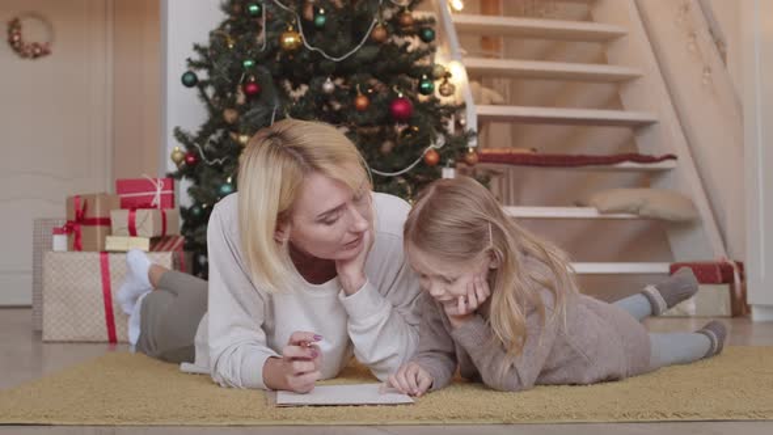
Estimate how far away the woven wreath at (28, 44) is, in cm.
517.6
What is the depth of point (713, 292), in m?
3.773
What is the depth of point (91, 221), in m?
3.131
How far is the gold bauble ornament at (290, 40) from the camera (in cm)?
325.6
